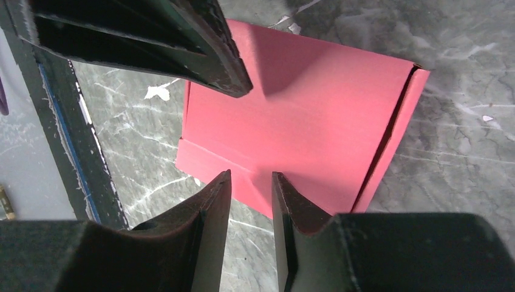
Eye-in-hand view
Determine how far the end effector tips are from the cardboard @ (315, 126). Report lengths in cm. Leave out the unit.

4.6

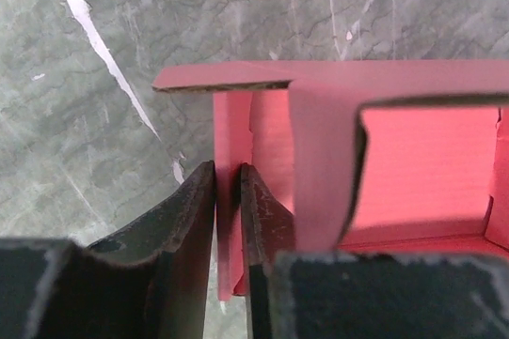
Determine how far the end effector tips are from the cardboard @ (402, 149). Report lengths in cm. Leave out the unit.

7.2

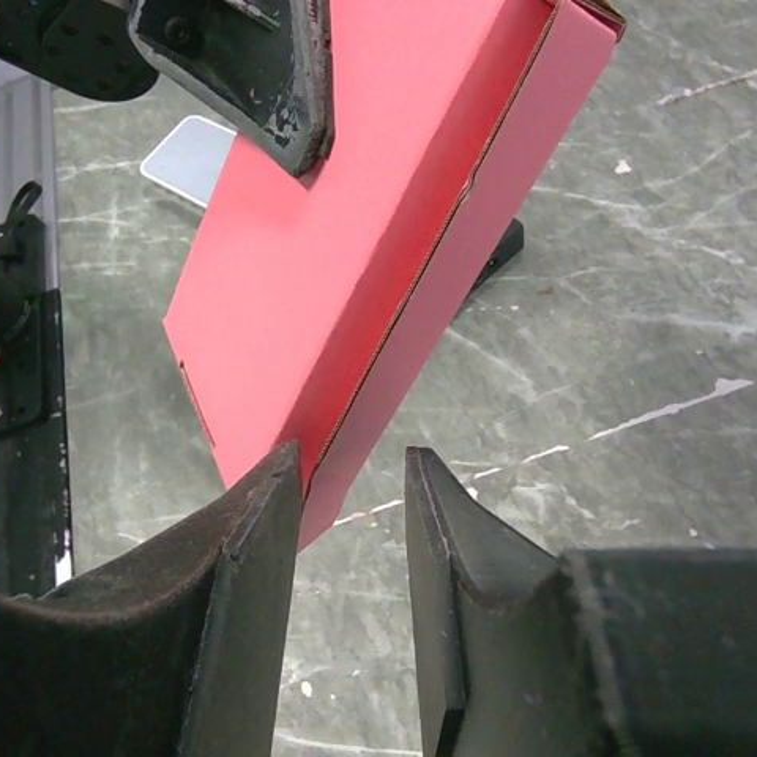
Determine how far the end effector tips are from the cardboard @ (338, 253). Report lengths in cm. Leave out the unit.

4.5

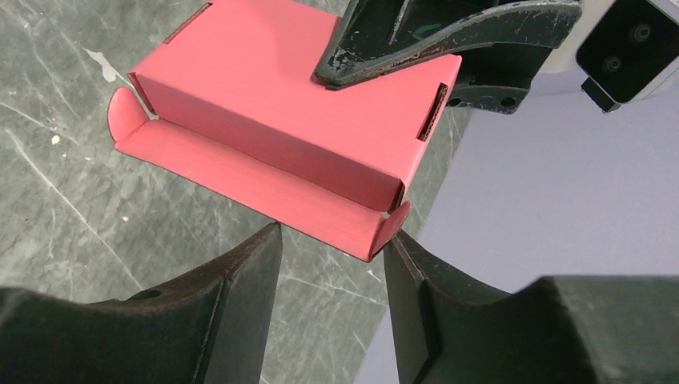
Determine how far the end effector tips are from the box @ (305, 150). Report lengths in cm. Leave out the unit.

3.8

